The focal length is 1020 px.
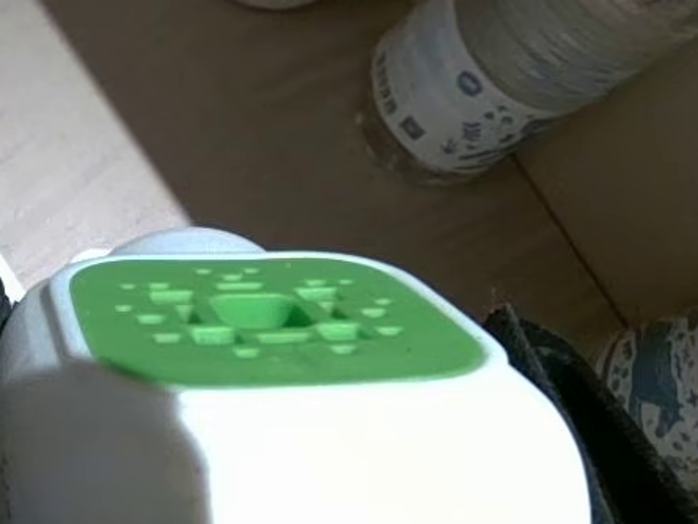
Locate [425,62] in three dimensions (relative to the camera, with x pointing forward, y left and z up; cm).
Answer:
(38.4, -2.5, 7.1)

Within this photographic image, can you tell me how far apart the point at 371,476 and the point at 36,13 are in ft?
1.131

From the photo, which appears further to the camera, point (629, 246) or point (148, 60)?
point (629, 246)

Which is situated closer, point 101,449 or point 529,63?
point 101,449

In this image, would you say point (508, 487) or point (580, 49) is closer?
point (508, 487)

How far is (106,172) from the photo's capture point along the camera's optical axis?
14.73 inches

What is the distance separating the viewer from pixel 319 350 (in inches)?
3.45

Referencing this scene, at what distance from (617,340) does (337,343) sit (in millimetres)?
355

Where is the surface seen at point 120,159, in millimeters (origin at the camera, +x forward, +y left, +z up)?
(379, 87, 39)

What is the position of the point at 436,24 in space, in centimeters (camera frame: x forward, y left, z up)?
(37.5, -2.8, 8.2)

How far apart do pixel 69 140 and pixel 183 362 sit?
0.308 m

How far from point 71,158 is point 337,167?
0.110 meters

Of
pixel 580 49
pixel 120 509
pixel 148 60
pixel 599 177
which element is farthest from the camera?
pixel 599 177

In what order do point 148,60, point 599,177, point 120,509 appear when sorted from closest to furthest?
point 120,509 < point 148,60 < point 599,177

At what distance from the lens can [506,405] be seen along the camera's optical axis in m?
0.086

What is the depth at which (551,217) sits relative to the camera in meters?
0.469

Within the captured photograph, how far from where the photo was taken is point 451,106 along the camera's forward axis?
1.256 ft

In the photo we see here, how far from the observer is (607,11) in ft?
1.087

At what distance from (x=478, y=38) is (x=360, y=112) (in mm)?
79

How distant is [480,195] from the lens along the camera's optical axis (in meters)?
0.454

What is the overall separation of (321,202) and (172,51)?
0.084 meters

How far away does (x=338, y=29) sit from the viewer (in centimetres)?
44.5

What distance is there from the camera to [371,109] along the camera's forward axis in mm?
416
